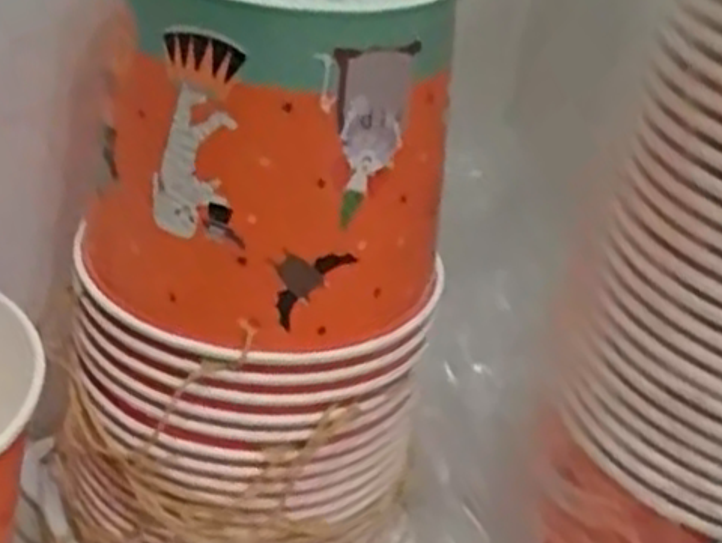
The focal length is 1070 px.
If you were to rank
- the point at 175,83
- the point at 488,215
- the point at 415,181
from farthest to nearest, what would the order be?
the point at 488,215, the point at 415,181, the point at 175,83

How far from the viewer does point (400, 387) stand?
457mm

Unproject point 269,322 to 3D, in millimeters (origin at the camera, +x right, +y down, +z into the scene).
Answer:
(-35, 19, 405)

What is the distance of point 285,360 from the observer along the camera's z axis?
41.4 cm

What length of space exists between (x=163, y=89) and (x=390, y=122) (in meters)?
0.08

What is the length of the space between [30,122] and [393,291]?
187 mm

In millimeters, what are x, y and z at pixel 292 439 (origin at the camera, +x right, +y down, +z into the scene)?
(-28, 68, 432)

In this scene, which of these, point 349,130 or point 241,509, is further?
point 241,509

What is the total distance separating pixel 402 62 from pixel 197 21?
73mm

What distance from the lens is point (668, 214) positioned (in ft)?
1.18

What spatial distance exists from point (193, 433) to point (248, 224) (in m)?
0.09

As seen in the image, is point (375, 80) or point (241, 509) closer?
point (375, 80)

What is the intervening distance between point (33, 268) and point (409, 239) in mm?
221

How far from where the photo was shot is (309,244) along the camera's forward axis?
1.296ft

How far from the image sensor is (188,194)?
1.291 ft

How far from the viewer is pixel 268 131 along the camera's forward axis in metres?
0.37

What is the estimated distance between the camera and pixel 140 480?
44.6 centimetres

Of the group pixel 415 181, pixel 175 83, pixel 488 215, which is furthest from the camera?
pixel 488 215

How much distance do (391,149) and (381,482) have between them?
6.43 inches

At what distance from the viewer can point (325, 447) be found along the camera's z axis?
1.438 feet

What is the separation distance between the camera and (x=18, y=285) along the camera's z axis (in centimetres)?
54.7

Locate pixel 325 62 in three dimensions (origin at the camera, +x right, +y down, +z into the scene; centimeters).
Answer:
(-1.2, -7.1, 36.4)

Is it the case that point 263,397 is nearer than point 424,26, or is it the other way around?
point 424,26
